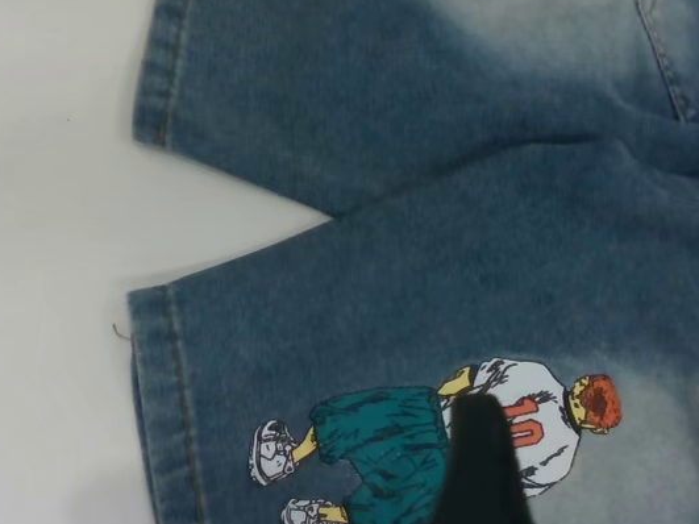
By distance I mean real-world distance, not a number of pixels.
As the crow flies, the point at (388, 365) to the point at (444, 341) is 28 mm.
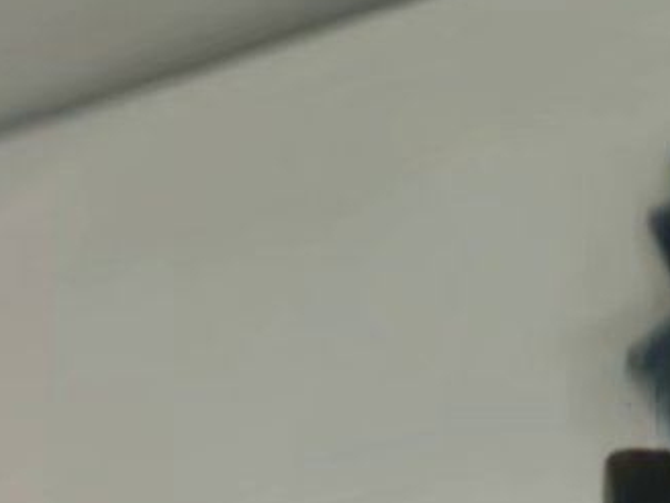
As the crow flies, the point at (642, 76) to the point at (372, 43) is 151 mm.
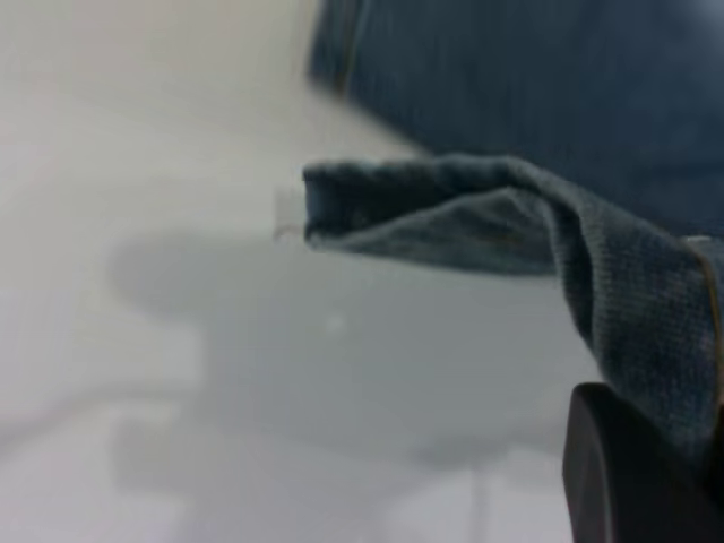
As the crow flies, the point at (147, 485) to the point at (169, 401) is 30 mm.
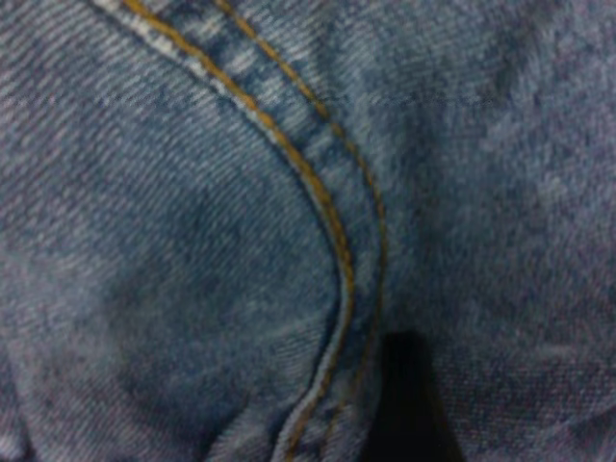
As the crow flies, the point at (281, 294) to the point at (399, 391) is 30 mm.
